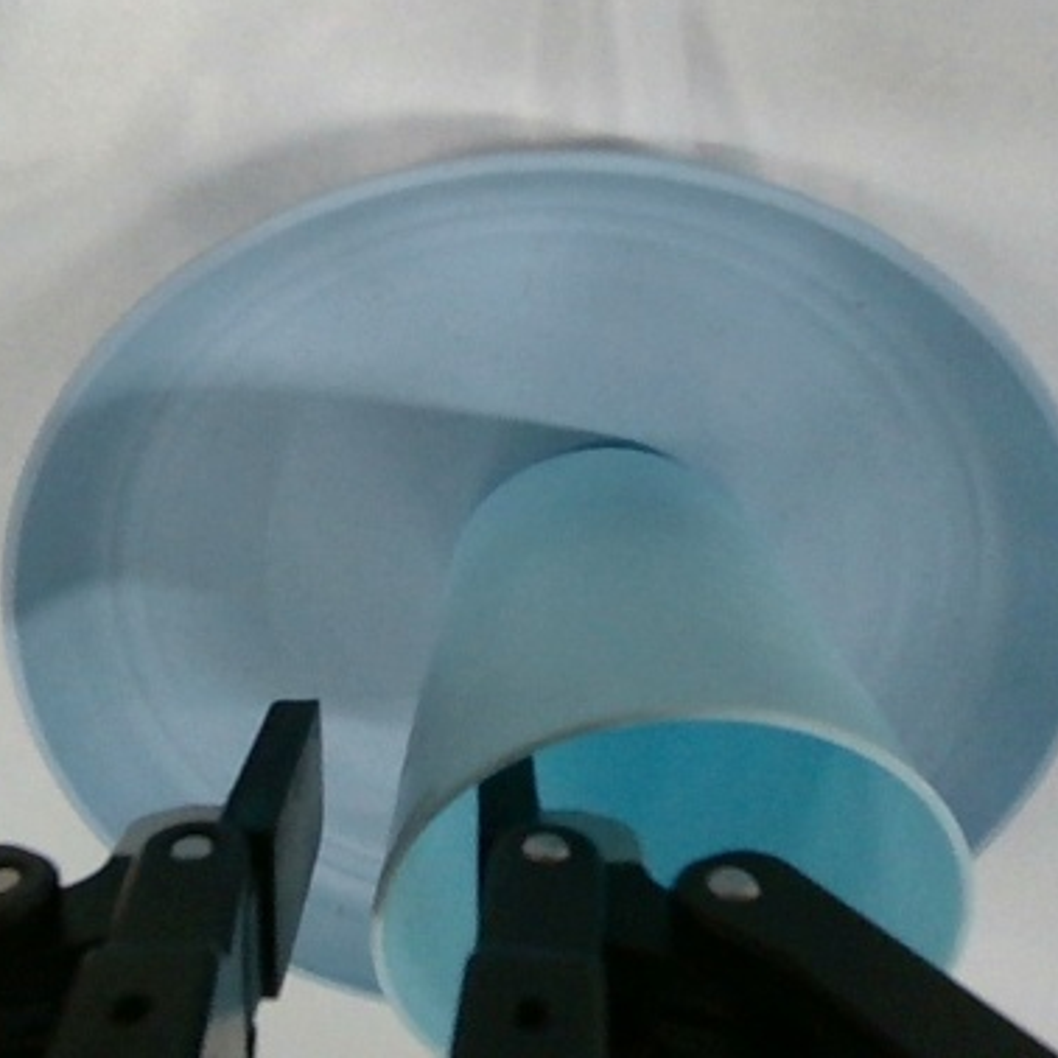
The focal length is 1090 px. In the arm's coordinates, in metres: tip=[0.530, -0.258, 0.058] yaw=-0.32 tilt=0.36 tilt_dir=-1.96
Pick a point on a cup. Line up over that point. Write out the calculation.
Cup: pixel (636, 695)
Spot straight below the gripper: (394, 808)
Gap right in the image ≈ 0.031 m
Gap up in the image ≈ 0.042 m
Image right, in the arm's axes = (cos(yaw), sin(yaw)) = (cos(-0.32), sin(-0.32)) = (0.949, -0.315)
Image up, in the arm's axes = (-sin(yaw), cos(yaw)) = (0.315, 0.949)
Move = gap right × image right + gap up × image up = 0.031 × (0.949, -0.315) + 0.042 × (0.315, 0.949) = (0.043, 0.030) m
Target = tip + move = (0.530, -0.258) + (0.043, 0.030) = (0.573, -0.228) m
Length of the move = √(0.043² + 0.030²) = 0.052 m
Lined up to begin with (within 0.02 m)? 0.052 ≥ 0.02, so no
